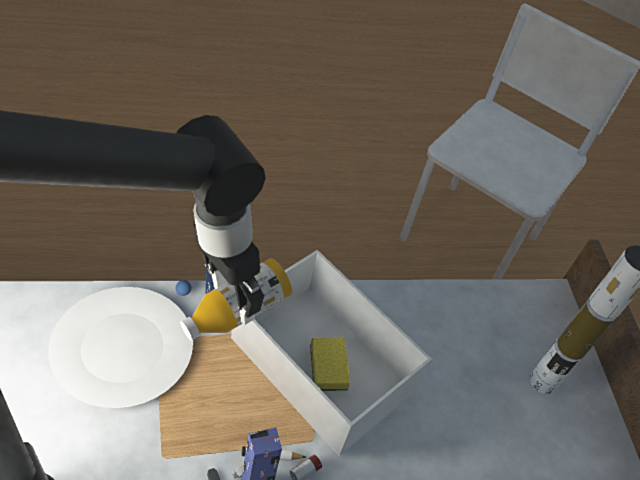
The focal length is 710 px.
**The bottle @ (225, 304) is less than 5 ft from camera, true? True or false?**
True

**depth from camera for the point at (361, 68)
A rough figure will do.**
11 ft from the camera.

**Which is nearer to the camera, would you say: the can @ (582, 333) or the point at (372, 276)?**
The nearer one is the can @ (582, 333).

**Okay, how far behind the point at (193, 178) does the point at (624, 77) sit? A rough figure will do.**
It's 5 ft farther away.

